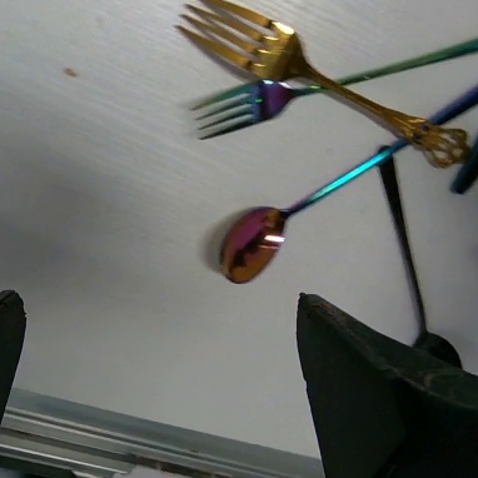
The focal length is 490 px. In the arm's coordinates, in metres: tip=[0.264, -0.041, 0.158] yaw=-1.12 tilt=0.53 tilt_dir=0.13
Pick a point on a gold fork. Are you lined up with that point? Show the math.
Gold fork: at (285, 50)
Spot straight below the gripper: (121, 182)
Error right in the image: about 0.089 m
Error up in the image: about 0.072 m
Image right, in the arm's axes = (cos(yaw), sin(yaw)) = (cos(-1.12), sin(-1.12)) = (0.436, -0.900)
Image up, in the arm's axes = (-sin(yaw), cos(yaw)) = (0.900, 0.436)
Move = error right * image right + error up * image up = 0.089 * (0.436, -0.900) + 0.072 * (0.900, 0.436) = (0.104, -0.049) m
Goal = tip + move = (0.264, -0.041) + (0.104, -0.049) = (0.368, -0.090) m
Length of the move = sqrt(0.104^2 + (-0.049)^2) = 0.115 m
Lined up (within 0.02 m)? 0.115 >= 0.02, so no
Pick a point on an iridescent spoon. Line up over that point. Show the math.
Iridescent spoon: at (250, 244)
Spot straight below the gripper: (121, 182)
Error right in the image: about 0.074 m
Error up in the image: about -0.036 m
Image right, in the arm's axes = (cos(yaw), sin(yaw)) = (cos(-1.12), sin(-1.12)) = (0.436, -0.900)
Image up, in the arm's axes = (-sin(yaw), cos(yaw)) = (0.900, 0.436)
Move = error right * image right + error up * image up = 0.074 * (0.436, -0.900) + (-0.036) * (0.900, 0.436) = (0.000, -0.082) m
Goal = tip + move = (0.264, -0.041) + (0.000, -0.082) = (0.264, -0.123) m
Length of the move = sqrt(0.000^2 + (-0.082)^2) = 0.082 m
Lined up already (within 0.02 m)? 0.082 >= 0.02, so no
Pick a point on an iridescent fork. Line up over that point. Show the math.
Iridescent fork: at (245, 104)
Spot straight below the gripper: (121, 182)
Error right in the image: about 0.071 m
Error up in the image: about 0.043 m
Image right, in the arm's axes = (cos(yaw), sin(yaw)) = (cos(-1.12), sin(-1.12)) = (0.436, -0.900)
Image up, in the arm's axes = (-sin(yaw), cos(yaw)) = (0.900, 0.436)
Move = error right * image right + error up * image up = 0.071 * (0.436, -0.900) + 0.043 * (0.900, 0.436) = (0.070, -0.045) m
Goal = tip + move = (0.264, -0.041) + (0.070, -0.045) = (0.334, -0.086) m
Length of the move = sqrt(0.070^2 + (-0.045)^2) = 0.083 m
Lined up already (within 0.02 m)? 0.083 >= 0.02, so no
